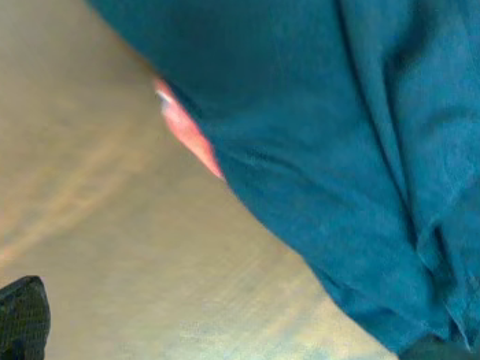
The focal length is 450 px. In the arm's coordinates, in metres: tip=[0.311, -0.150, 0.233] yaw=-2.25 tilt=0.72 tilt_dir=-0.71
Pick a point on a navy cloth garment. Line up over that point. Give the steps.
Navy cloth garment: pixel (397, 132)
Where the gripper would land: (254, 289)
Error right in the image ≈ 0.097 m
Error up in the image ≈ 0.105 m
Image right, in the arm's axes = (cos(yaw), sin(yaw)) = (cos(-2.25), sin(-2.25)) = (-0.628, -0.778)
Image up, in the arm's axes = (-sin(yaw), cos(yaw)) = (0.778, -0.628)
Move = error right * image right + error up * image up = 0.097 * (-0.628, -0.778) + 0.105 * (0.778, -0.628) = (0.021, -0.141) m
New position = tip + move = (0.311, -0.150) + (0.021, -0.141) = (0.332, -0.291) m
Distance to move = sqrt(0.021^2 + (-0.141)^2) = 0.143 m
Lined up before the move (within 0.02 m)? 0.143 >= 0.02, so no
